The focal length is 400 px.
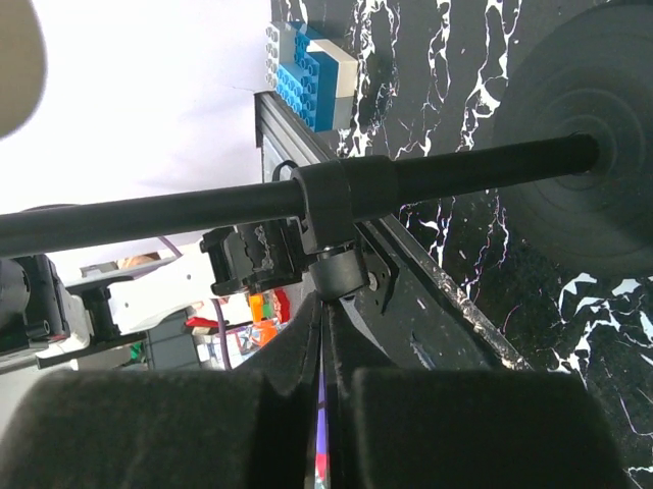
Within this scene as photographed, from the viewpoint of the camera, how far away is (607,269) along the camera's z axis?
0.182 m

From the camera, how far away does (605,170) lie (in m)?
0.167

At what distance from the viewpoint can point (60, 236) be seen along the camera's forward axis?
0.347ft

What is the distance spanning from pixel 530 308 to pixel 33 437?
257 millimetres

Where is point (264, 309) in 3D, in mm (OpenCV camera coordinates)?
(-148, 144, 951)

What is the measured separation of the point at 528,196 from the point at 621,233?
1.89 inches

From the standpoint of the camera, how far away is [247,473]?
0.032 m

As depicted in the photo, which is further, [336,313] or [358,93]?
[358,93]

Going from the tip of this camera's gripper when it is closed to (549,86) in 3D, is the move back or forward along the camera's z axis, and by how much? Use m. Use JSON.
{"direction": "forward", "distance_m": 0.033}

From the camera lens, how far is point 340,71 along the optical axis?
0.351m

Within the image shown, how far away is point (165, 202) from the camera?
0.114 metres

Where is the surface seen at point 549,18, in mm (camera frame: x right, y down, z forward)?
(106, -110, 189)

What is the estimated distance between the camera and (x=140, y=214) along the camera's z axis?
0.111 meters

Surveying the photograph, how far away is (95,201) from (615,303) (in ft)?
2.231

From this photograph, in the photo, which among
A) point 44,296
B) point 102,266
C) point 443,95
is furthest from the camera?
point 102,266

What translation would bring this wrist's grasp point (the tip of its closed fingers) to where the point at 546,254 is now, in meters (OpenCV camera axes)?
(0.118, -0.017, 0.062)

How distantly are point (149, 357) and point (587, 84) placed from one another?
8.921 ft

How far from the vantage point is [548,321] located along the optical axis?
0.759 ft

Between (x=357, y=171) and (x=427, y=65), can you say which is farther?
(x=427, y=65)

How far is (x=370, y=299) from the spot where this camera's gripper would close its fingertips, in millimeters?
293

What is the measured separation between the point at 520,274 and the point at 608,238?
0.070 metres

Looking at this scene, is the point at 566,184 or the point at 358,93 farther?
the point at 358,93

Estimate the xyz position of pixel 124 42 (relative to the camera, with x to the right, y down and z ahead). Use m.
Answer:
(-0.259, -0.264, 0.506)

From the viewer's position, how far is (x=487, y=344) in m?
0.293

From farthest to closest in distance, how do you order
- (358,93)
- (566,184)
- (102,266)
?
(102,266)
(358,93)
(566,184)

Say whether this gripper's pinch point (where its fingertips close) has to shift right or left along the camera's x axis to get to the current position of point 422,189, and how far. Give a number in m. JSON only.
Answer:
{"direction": "right", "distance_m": 0.032}

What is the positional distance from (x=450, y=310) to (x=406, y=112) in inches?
6.31
